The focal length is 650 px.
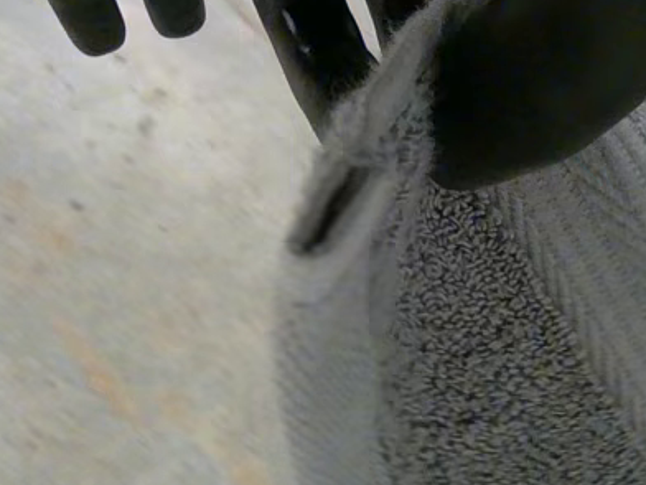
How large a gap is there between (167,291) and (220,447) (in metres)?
0.151

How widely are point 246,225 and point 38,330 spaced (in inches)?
8.23

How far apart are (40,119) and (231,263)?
0.250 meters

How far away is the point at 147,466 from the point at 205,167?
0.283 meters

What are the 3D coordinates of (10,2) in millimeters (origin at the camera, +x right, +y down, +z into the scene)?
(-338, -261, 716)

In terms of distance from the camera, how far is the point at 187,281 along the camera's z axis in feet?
2.041

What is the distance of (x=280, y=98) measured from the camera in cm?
68.3

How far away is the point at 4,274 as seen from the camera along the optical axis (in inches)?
24.46

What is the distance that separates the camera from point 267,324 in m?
0.610

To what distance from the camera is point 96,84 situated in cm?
68.5

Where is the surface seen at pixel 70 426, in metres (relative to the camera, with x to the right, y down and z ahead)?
(-0.218, 0.159, 0.579)

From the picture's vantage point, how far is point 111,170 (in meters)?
0.656

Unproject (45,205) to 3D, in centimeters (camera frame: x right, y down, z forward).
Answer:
(-26.8, -3.6, 64.4)

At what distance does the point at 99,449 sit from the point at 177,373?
3.46 inches

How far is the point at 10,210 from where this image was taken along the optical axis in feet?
2.107

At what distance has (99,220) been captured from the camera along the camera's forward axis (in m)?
0.640

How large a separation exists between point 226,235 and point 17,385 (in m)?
0.224

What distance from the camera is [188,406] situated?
1.923ft
